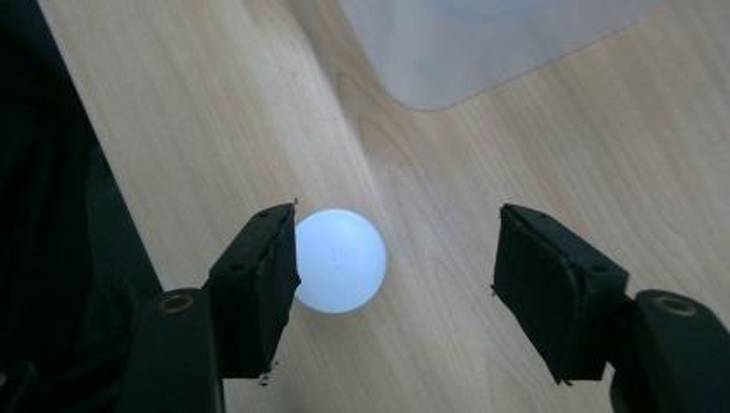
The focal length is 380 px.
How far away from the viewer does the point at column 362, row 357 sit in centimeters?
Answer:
It's 19.0 centimeters away.
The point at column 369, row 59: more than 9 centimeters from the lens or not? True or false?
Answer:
True.
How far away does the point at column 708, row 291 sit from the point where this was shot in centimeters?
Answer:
Roughly 20.5 centimeters from the viewpoint.
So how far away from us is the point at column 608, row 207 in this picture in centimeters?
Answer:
I'd say 20.8 centimeters.
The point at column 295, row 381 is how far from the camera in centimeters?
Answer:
It's about 18.7 centimeters away.
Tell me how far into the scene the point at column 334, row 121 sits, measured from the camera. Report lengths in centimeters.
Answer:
20.7 centimeters, roughly.
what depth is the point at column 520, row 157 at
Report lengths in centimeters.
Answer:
It's roughly 21.0 centimeters from the lens.
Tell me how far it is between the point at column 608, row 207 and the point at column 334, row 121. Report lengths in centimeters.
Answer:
I'd say 16.0 centimeters.
